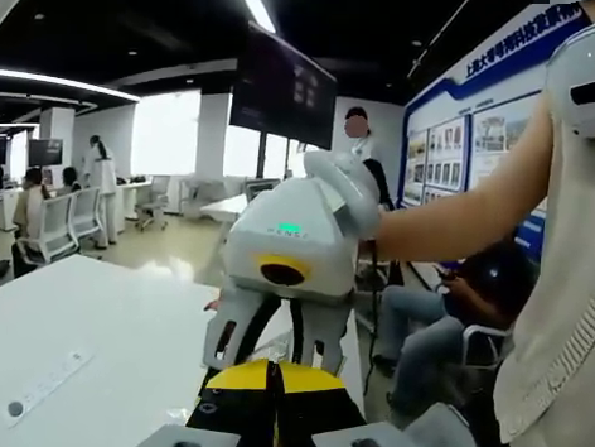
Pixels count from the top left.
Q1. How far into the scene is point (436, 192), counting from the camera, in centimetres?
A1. Along the camera's viewing axis, point (436, 192) is 285.5 centimetres out.

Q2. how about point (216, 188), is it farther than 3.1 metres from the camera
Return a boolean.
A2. True

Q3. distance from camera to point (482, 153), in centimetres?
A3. The depth of point (482, 153) is 182.7 centimetres.

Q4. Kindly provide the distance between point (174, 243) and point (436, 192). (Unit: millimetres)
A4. A string stretched from point (174, 243) to point (436, 192) would measure 3551 millimetres.

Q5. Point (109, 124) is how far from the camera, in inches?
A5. Point (109, 124) sits 182.5 inches from the camera.

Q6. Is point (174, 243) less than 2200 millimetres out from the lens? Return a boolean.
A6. False

